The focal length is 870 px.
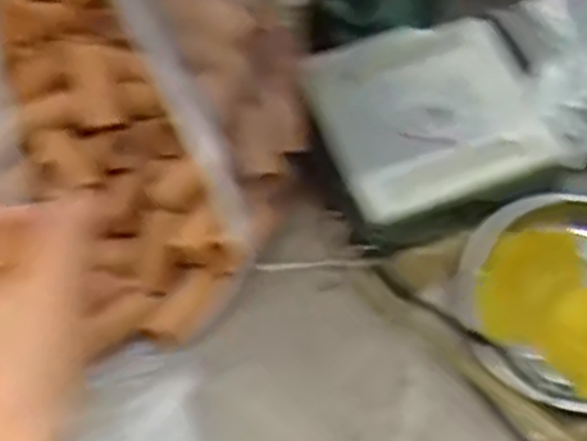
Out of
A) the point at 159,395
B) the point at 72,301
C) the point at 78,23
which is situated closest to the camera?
the point at 72,301

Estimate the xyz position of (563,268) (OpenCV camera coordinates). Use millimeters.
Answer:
(158, 28, 497)

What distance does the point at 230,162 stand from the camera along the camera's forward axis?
48.0cm

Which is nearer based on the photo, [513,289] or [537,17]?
[513,289]

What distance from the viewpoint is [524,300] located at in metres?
0.49

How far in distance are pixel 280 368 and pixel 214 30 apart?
19.5cm

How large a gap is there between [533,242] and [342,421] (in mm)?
152

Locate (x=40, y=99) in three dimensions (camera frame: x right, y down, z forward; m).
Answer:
(-0.135, -0.065, 0.490)

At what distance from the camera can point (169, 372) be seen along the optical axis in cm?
47.3

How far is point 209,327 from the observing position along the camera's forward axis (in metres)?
0.48

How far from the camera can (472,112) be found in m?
0.51

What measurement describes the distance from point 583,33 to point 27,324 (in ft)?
1.21

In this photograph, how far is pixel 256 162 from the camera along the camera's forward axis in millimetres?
502

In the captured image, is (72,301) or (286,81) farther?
(286,81)

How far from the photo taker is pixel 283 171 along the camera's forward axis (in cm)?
50.6

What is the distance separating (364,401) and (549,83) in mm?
224

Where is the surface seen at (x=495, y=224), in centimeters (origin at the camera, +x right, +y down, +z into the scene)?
(11.9, 0.3, 50.5)

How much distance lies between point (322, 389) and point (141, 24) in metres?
0.22

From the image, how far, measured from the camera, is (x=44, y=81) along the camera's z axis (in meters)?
0.49

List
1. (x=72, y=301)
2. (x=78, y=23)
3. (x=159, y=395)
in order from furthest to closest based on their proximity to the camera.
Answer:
(x=78, y=23) > (x=159, y=395) > (x=72, y=301)

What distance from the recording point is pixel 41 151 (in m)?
0.49

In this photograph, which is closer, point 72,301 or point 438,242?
point 72,301

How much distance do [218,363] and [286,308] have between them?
0.05m
